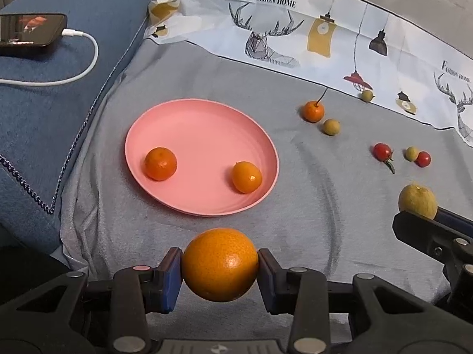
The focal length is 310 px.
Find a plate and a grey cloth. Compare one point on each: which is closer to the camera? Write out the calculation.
Plate: at (209, 136), depth ~ 43.9 cm
Grey cloth: at (327, 215), depth ~ 39.9 cm
Compare the depths: 39.9 < 43.9
Closer to the camera: grey cloth
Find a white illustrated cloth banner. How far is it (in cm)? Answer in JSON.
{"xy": [292, 25], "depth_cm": 66.9}
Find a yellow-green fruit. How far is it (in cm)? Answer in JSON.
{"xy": [416, 198], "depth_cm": 16.0}
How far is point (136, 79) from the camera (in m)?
0.468
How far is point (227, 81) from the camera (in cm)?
54.9
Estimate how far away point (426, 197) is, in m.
0.157
